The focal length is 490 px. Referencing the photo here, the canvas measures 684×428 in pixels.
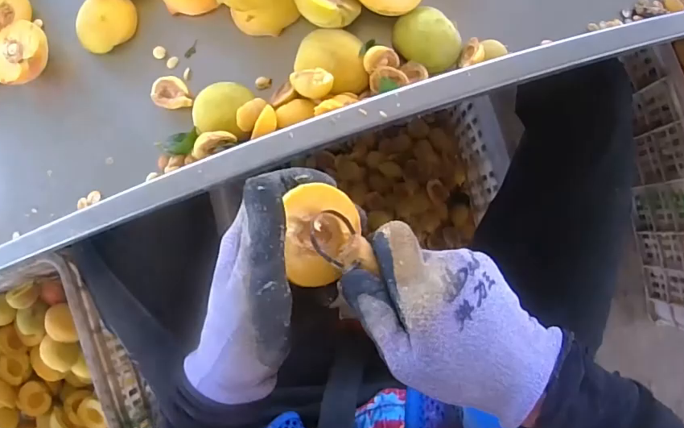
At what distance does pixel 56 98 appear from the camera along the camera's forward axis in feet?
1.414

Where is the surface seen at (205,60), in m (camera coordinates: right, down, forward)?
(-0.121, -0.145, 0.431)

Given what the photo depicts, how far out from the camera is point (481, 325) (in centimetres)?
25.8

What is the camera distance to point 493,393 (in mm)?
257

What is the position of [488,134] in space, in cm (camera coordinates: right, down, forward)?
(18.4, -9.7, 58.7)

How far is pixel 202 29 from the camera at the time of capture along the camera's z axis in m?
0.434

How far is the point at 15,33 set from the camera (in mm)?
398

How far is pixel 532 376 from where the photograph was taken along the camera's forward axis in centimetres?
25.8

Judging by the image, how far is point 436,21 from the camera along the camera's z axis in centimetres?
39.4

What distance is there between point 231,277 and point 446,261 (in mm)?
120

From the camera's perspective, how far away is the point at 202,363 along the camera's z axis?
0.279 metres

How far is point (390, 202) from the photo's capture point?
2.359 ft

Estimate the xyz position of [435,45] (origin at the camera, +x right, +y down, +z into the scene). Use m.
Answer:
(0.085, -0.139, 0.396)
